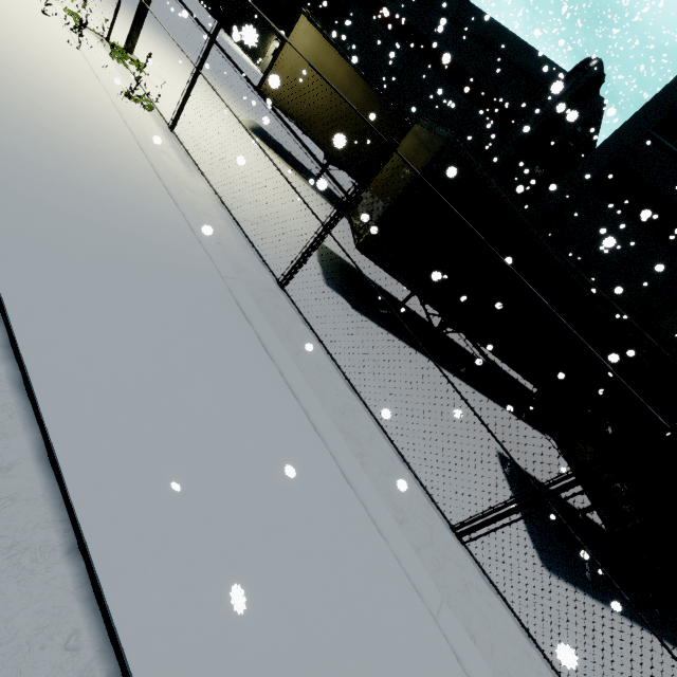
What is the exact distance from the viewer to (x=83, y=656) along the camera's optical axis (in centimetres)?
197

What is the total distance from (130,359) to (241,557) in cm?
204

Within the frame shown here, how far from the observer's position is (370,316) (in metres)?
8.87

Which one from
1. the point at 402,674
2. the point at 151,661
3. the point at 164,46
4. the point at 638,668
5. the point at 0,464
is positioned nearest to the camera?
the point at 151,661

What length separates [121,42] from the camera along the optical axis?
9898mm

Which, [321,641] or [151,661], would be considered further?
[321,641]

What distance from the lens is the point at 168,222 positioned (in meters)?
5.11

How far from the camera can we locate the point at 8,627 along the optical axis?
73.4 inches

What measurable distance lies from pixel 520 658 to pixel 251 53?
38.9 metres

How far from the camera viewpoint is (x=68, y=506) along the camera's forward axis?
2318 mm

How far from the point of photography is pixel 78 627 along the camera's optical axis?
2.03 metres

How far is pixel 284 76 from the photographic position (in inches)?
468

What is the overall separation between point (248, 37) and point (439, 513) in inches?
262

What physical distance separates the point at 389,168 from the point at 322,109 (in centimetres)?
627

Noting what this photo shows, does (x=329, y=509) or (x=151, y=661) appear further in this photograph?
(x=329, y=509)

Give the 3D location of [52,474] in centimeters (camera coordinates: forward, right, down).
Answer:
(242, -204, 97)

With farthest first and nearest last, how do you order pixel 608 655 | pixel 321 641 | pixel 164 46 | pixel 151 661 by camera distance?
pixel 164 46 > pixel 608 655 > pixel 321 641 > pixel 151 661

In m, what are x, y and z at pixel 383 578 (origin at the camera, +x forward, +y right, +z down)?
(3.52, 0.47, 2.49)

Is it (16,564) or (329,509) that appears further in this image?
(329,509)

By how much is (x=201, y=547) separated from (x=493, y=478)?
6.74 m

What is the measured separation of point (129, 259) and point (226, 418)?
7.56 ft

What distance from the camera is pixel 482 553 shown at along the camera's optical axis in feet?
17.0

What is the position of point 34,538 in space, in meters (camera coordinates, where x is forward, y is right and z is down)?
(2.14, -1.92, 1.27)
